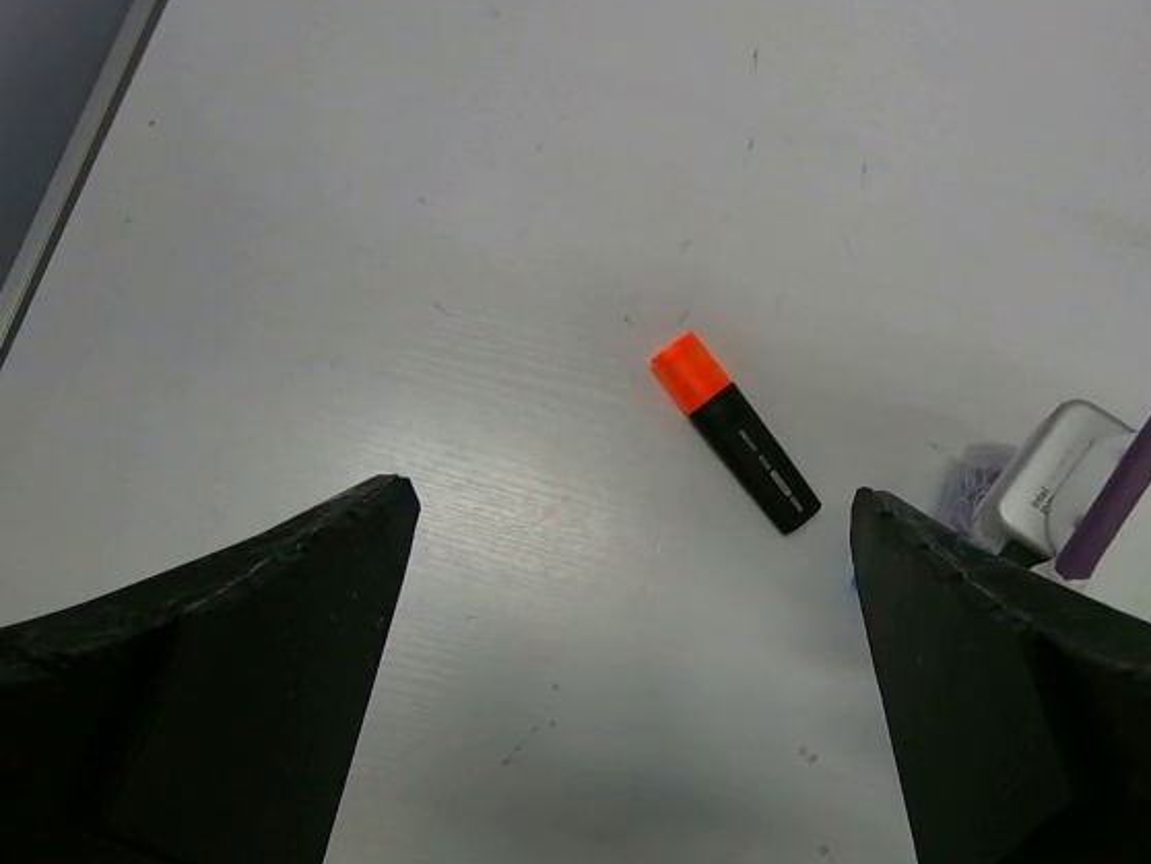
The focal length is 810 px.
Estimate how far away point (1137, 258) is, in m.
0.445
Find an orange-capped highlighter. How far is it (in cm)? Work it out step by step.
Pixel: (694, 378)
Edge pixels: (670, 347), (804, 520)
Size in pixels = sqrt((804 - 670)^2 + (520 - 347)^2) = 219 px
Actual size: about 10.1 cm
Depth = focal length * actual size / size in pixels = 810 * 10.1 / 219 = 37.4 cm
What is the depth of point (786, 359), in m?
0.402
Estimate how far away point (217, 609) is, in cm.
8.6
